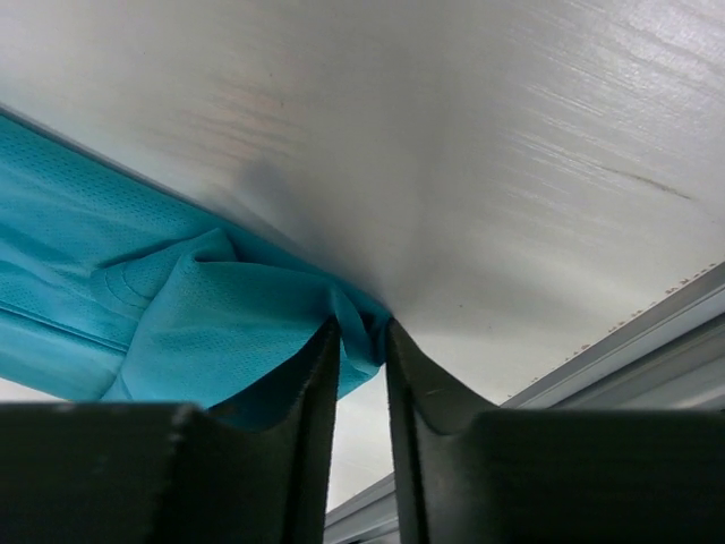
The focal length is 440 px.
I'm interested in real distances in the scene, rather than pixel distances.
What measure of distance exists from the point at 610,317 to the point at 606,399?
52 mm

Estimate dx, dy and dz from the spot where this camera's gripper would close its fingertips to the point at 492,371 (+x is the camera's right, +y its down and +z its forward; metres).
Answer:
(0.045, 0.018, 0.003)

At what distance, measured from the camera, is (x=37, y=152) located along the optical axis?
4.55 inches

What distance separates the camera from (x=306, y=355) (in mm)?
109

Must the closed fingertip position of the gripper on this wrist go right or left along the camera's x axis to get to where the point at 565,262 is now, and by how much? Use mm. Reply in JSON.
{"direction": "right", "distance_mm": 51}

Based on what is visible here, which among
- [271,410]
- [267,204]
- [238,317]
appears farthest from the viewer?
[238,317]

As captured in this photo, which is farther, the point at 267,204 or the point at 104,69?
the point at 267,204

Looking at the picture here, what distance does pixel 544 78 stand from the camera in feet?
0.25

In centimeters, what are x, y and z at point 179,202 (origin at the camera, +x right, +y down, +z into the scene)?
(-5.1, -1.9, 12.1)

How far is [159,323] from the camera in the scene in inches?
5.88

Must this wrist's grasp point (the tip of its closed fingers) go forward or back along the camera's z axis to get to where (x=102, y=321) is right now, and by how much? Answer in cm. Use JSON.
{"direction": "forward", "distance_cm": 2.4}

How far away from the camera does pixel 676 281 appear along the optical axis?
4.15 inches

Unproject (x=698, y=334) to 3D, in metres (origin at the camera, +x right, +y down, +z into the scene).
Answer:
(0.092, 0.018, 0.121)

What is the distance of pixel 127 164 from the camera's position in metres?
0.12

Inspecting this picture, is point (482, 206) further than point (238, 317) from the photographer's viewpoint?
No

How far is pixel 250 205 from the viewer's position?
0.12 metres

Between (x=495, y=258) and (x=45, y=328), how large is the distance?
18.5cm

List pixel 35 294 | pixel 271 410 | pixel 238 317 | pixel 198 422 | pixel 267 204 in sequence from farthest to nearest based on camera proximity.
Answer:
pixel 35 294 → pixel 238 317 → pixel 267 204 → pixel 271 410 → pixel 198 422

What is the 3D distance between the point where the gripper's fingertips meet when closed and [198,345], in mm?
57

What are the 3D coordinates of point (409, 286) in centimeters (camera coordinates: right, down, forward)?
(1.3, 0.4, 12.9)

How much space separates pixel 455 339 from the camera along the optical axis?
14.3 cm

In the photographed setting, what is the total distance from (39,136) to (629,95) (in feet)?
0.45

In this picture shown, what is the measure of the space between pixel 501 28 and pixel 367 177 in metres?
0.04

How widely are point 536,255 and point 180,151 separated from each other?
91 mm

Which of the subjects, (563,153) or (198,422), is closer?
(198,422)

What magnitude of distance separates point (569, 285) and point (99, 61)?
122 mm

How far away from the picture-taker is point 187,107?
0.10 meters
